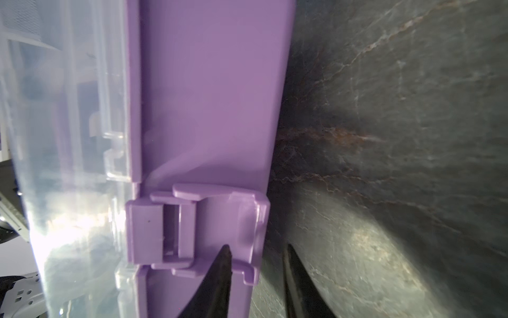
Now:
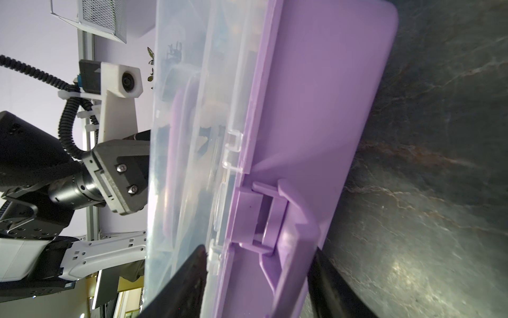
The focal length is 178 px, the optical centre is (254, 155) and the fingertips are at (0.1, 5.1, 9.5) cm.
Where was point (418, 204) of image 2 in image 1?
[342, 186]
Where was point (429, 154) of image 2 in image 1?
[346, 133]
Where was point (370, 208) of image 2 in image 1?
[307, 196]
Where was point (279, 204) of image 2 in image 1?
[187, 211]
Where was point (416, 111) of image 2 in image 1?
[332, 93]
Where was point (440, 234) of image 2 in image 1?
[361, 212]
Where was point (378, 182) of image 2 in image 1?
[310, 168]
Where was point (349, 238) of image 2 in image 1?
[294, 228]
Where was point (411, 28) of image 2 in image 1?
[321, 9]
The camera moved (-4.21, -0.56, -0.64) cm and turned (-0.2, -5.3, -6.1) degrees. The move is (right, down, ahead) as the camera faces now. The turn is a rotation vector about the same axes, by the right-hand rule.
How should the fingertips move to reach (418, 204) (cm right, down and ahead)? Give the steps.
Match in image 1: (342, 186)
Lens distortion: small
Corrected for the turn = (342, 186) rotated by (0.2, 5.3, 6.1) degrees = (359, 197)
Shift in x = 359 - 418 = -59 px
Pixels from centre = 359 - 254 = 105 px
Depth = (focal length * move right - pixels from centre * move ahead) / shift = (178 * (-4.21) - 105 * (-0.64)) / (-59) = (-749.38 - (-67.2)) / (-59) = -682.18 / (-59) = 11.6 cm
Right of the camera ~ 10.7 cm
Down from the camera ~ 3.0 cm
Offset = (right, down, depth) - fingertips = (10.7, 3.0, 11.6) - (0.1, 5.1, 9.5) = (10.6, -2.1, 2.1) cm
Between the fingers? no
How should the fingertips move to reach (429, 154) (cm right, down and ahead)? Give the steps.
Match in image 1: (346, 133)
Lens distortion: small
Corrected for the turn = (346, 133) rotated by (0.2, 5.3, 6.1) degrees = (370, 142)
Shift in x = 370 - 429 = -59 px
Pixels from centre = 370 - 254 = 116 px
Depth = (focal length * move right - pixels from centre * move ahead) / shift = (178 * (-4.21) - 116 * (-0.64)) / (-59) = (-749.38 - (-74.24)) / (-59) = -675.14 / (-59) = 11.4 cm
Right of the camera = (x - centre x) * depth / focal length = (429 - 254) * 11.4 / 178 = 11.2 cm
Down from the camera = (y - centre y) * depth / focal length = (154 - 155) * 11.4 / 178 = -0.1 cm
Offset = (right, down, depth) - fingertips = (11.2, -0.1, 11.4) - (0.1, 5.1, 9.5) = (11.1, -5.2, 1.9) cm
Between the fingers? no
